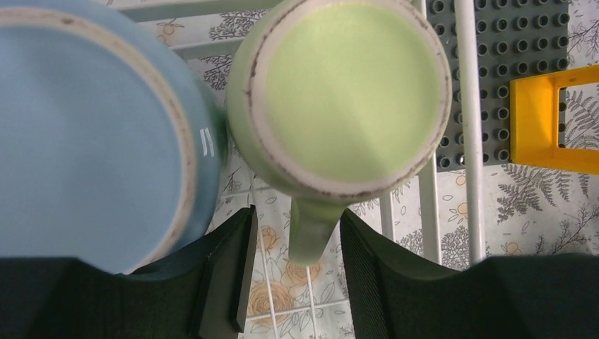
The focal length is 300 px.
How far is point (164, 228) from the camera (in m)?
0.097
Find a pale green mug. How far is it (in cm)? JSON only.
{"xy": [347, 91], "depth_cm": 7.9}
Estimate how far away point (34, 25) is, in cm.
8.3
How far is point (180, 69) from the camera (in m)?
0.094
